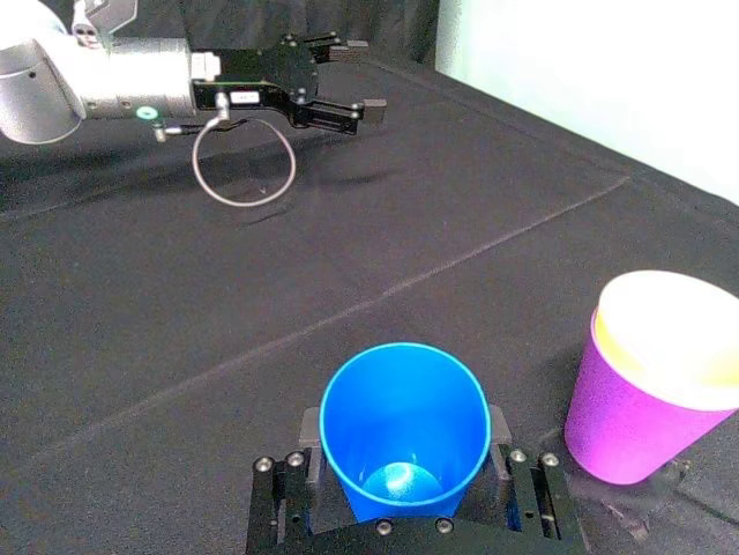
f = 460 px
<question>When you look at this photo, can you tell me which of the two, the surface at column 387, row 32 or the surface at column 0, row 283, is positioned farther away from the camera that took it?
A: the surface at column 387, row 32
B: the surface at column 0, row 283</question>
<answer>A</answer>
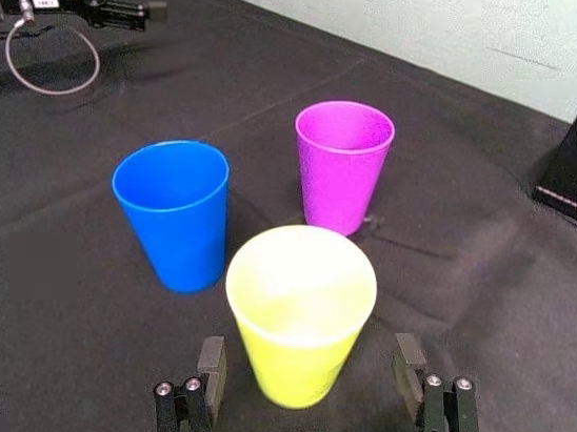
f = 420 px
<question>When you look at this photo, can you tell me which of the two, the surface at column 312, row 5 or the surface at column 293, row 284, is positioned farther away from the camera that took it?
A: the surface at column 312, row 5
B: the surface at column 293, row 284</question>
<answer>A</answer>
